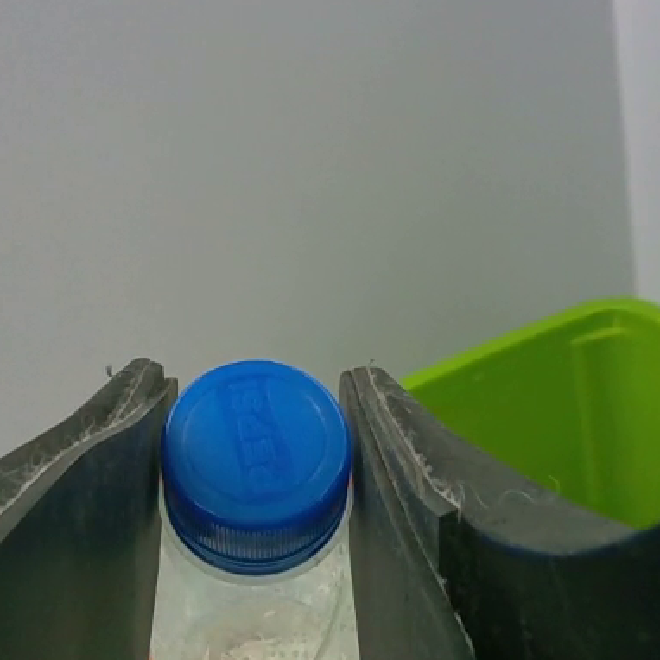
Question: For my depth test, please say which of the blue cap and the bin is the farther object.
[A] the blue cap [B] the bin
Answer: [B] the bin

Question: What width must the gripper clear to close on the blue cap, in m?
Answer: 0.027 m

